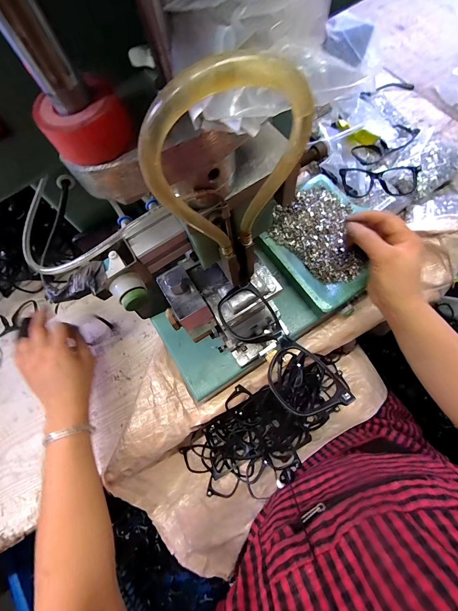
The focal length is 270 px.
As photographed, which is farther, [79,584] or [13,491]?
[13,491]

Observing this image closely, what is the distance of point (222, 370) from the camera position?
1.273 ft

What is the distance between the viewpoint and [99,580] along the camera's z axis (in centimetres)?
28.2

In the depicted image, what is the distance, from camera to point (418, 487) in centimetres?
24.1

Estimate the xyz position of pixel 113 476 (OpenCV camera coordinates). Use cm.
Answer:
(-17.0, 25.2, 40.4)

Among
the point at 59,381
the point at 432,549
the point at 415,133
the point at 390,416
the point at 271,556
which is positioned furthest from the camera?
the point at 415,133

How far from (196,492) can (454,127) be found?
0.926m

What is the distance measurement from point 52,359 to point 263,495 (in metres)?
0.360

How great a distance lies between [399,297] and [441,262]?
20.1 cm

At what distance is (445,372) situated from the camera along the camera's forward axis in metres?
0.319

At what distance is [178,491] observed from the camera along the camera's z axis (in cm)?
49.1

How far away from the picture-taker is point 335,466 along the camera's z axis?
322mm

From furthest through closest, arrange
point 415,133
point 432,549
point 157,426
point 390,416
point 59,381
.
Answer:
point 415,133 → point 390,416 → point 157,426 → point 59,381 → point 432,549

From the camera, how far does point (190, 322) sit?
269 mm

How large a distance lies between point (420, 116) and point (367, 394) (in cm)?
62.4

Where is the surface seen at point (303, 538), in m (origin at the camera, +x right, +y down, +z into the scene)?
(0.067, 0.208, 0.245)

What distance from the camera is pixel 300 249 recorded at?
41.0 cm

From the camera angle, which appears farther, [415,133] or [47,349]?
[415,133]

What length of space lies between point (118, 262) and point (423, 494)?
0.313m

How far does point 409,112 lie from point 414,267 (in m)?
0.535

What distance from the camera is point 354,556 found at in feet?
0.694

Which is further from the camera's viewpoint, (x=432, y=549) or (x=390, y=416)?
(x=390, y=416)

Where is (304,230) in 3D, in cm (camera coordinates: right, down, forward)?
(11.4, -11.3, 41.3)
